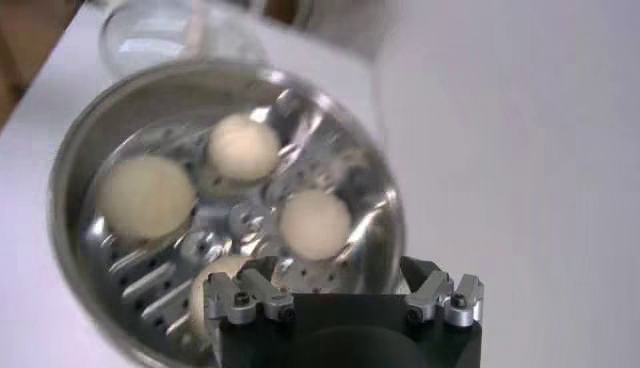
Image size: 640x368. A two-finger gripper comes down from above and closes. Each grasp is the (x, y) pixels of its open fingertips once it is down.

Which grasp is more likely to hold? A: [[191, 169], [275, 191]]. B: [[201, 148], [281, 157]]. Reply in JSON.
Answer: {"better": "B", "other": "slips"}

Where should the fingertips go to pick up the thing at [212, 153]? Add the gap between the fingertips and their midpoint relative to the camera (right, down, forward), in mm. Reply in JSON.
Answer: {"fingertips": [[202, 136], [281, 167]], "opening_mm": 90, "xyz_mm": [-88, -36, 357]}

